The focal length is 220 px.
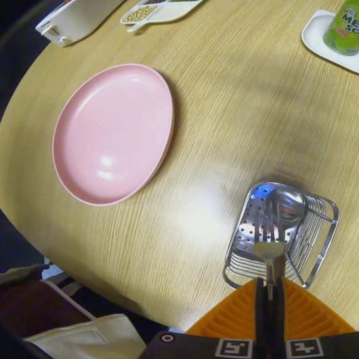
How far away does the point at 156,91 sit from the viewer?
0.272 meters

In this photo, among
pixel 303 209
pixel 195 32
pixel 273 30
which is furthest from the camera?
pixel 195 32

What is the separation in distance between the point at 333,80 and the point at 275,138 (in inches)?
5.00

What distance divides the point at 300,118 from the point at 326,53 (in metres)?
0.125

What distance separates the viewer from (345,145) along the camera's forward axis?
0.208m

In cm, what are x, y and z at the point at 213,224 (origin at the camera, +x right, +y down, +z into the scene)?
(3.9, 6.2, 26.0)

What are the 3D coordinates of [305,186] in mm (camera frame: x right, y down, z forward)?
(142, 9, 224)

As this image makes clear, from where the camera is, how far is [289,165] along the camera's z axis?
0.232 metres

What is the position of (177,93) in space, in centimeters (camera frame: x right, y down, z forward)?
(-1.1, -12.8, 27.6)

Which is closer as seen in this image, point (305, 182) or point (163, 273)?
point (305, 182)

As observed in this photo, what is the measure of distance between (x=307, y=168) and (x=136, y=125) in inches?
8.81

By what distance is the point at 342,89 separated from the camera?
0.207 m

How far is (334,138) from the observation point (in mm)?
213

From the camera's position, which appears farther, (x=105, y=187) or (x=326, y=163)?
(x=105, y=187)

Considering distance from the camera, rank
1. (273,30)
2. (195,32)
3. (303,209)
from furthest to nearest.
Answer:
(195,32)
(273,30)
(303,209)

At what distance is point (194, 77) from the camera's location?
0.270 metres

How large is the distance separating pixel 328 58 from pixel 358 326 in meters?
0.479

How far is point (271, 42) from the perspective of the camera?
23.7 centimetres

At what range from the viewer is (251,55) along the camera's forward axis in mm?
246

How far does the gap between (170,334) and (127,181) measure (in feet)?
0.758

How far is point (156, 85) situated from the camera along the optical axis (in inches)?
10.53

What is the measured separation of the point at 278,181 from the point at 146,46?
12.40 inches

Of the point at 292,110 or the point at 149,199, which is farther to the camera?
the point at 149,199
